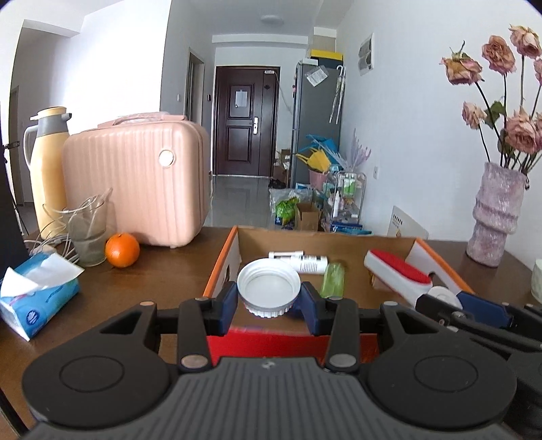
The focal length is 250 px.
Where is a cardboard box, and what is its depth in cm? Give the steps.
Pixel: (307, 214)
Edge pixels: (295, 216), (319, 217)
Apparent span = √((319 − 295)² + (217 − 216)²) = 24 px
Actual span ≈ 22.4 cm
Depth = focal length × actual span / apparent span = 250 × 22.4 / 24 = 233.3 cm
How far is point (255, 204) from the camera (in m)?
3.32
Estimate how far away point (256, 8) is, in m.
2.50
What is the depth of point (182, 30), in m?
2.31
